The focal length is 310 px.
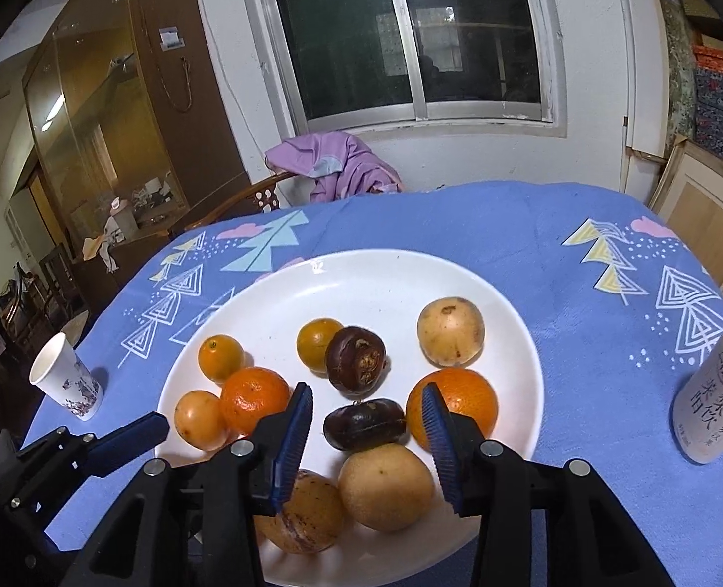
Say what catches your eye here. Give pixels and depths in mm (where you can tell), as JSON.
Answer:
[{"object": "yellow-brown fruit", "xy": [386, 486], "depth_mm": 114}, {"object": "paper cup", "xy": [65, 377]}, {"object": "dark fruit", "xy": [364, 429], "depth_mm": 131}, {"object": "can", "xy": [717, 406]}]

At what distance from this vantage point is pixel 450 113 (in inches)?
41.83

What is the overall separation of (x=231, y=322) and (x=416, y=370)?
162mm

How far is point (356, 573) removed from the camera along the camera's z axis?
8.9 cm

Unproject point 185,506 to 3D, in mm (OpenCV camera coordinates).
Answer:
(-49, 57, 58)

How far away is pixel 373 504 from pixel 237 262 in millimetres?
347

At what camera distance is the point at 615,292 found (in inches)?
8.30

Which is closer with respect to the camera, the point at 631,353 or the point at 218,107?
the point at 631,353

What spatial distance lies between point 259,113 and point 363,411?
1360 millimetres

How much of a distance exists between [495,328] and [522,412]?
0.212ft

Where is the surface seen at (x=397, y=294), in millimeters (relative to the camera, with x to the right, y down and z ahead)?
(30, 1, 254)

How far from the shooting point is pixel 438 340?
18.2cm

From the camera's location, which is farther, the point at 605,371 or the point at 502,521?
the point at 605,371

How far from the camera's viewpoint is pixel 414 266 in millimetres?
251

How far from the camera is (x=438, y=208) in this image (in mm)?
375

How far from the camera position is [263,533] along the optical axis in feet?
0.345

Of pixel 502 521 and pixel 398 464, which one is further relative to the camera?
pixel 398 464

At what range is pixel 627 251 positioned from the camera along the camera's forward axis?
240mm
